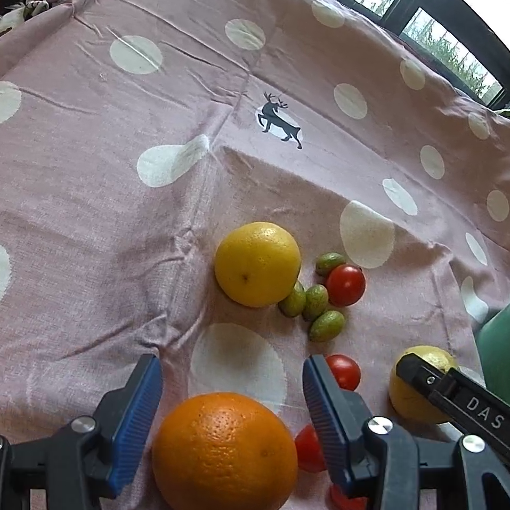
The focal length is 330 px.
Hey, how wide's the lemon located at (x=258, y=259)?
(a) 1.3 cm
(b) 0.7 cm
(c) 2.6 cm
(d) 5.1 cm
d
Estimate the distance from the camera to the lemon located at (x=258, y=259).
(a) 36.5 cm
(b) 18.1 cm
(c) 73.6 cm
b
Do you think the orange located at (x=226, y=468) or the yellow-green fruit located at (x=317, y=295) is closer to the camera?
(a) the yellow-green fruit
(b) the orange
b
